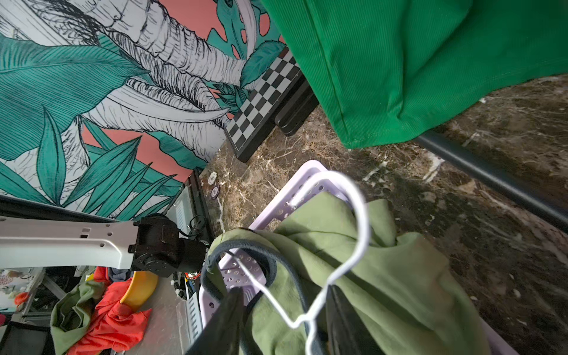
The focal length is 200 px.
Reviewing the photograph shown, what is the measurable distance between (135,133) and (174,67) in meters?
0.196

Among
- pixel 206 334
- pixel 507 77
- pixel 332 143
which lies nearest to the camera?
pixel 206 334

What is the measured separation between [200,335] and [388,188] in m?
0.260

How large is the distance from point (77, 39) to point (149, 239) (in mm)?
405

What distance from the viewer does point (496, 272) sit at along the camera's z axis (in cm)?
17.7

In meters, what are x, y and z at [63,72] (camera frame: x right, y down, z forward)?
(-0.456, -0.214, 0.416)

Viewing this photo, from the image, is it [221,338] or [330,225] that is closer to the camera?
[221,338]

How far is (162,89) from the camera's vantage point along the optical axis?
1.666ft

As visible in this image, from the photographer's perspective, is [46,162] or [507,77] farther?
[46,162]

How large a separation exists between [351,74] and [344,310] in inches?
7.78

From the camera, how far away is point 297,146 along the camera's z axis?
395 millimetres

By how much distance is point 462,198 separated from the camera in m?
0.209

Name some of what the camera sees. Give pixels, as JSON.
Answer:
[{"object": "white hanger", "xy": [364, 227]}]

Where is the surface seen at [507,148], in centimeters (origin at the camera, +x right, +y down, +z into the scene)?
(22.8, -3.3, 20.0)

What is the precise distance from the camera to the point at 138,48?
0.446m

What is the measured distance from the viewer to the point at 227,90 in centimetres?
58.1

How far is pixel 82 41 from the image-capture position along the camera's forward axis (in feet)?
1.325

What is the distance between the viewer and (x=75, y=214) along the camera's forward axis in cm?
55.6
